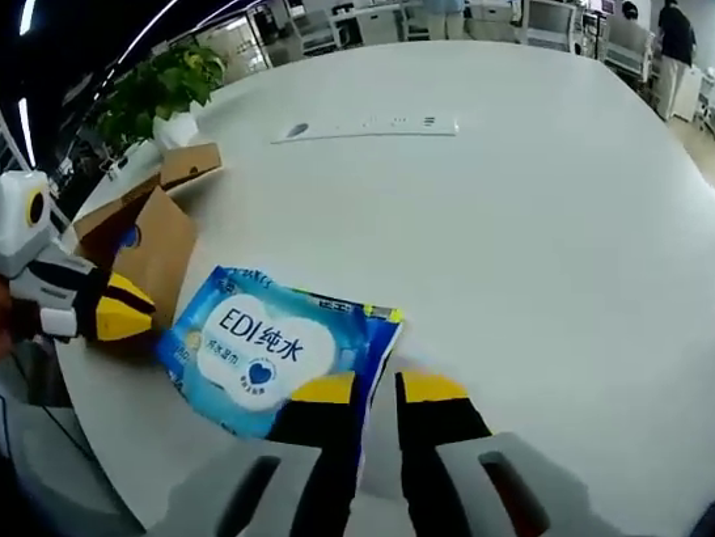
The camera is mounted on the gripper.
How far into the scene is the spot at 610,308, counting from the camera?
The distance between the lens and the spot at 610,308 is 5.6 in.
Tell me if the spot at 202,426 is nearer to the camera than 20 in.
yep
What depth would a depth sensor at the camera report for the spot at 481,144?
The camera is separated from the spot at 481,144 by 10.7 in.
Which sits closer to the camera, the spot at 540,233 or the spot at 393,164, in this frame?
The nearer to the camera, of the spot at 540,233 and the spot at 393,164, is the spot at 540,233.
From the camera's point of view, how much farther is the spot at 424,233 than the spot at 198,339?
Relative to the spot at 198,339, the spot at 424,233 is further back by 1.8 in.
